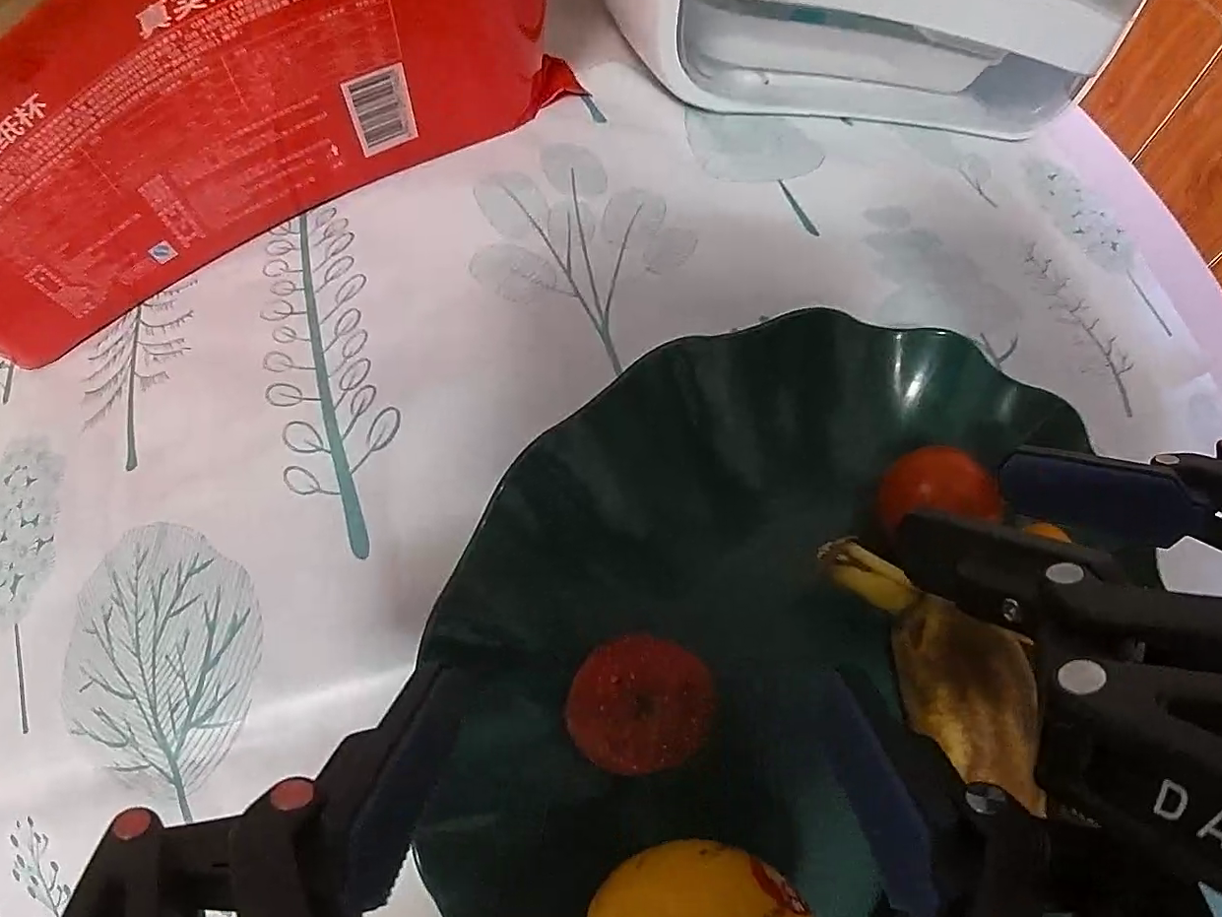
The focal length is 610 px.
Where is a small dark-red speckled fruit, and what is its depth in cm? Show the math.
Position in the image: (639, 704)
Opposite edges: (569, 689), (711, 724)
Size in pixels = sqrt((711 - 569)^2 + (724 - 689)^2) = 146 px
Real size ≈ 3.2 cm
Depth = focal length * real size / size in pixels = 610 * 3.2 / 146 = 13.4 cm
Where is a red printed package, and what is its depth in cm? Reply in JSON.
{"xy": [224, 108], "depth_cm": 12.6}
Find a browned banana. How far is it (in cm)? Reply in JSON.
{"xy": [967, 689], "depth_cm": 12.2}
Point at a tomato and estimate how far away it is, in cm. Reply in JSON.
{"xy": [937, 490], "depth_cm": 14.6}
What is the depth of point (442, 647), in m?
0.128
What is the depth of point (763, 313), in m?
0.191
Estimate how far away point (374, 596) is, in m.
0.157
